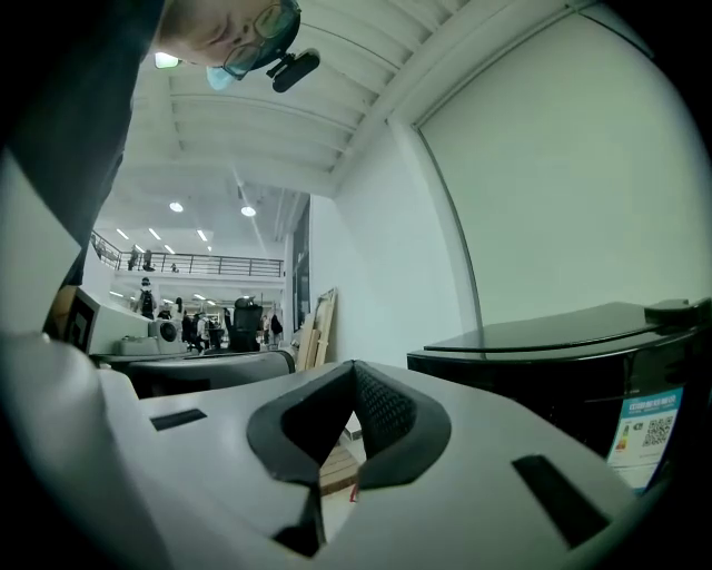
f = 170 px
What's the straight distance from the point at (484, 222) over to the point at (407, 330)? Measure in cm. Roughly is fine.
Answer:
Best guess: 72 cm.
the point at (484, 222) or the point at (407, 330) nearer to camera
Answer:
Closer: the point at (484, 222)
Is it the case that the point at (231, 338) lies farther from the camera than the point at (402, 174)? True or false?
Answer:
true
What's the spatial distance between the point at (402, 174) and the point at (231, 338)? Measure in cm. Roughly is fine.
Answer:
Approximately 247 cm.
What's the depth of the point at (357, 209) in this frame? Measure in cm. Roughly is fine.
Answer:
Its depth is about 151 cm.
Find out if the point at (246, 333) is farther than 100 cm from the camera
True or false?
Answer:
true
